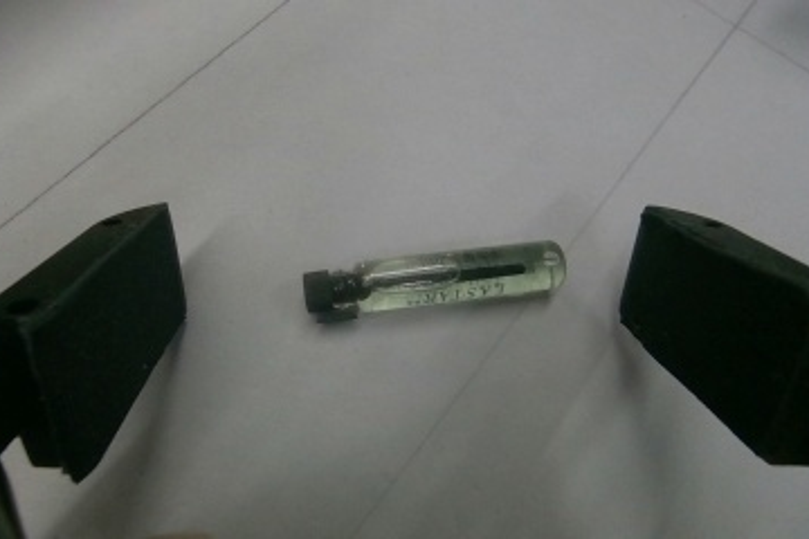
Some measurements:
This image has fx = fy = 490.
**Question:** From the image, estimate how long the vial really is.
Options: 5.3 cm | 2.5 cm
**Answer:** 5.3 cm

**Question:** Ignore everything else; how wide is the vial?
**Answer:** 1.0 cm

**Question:** How far off is the vial from whoever took this picture?
Options: 9.6 cm | 4.7 cm
**Answer:** 9.6 cm

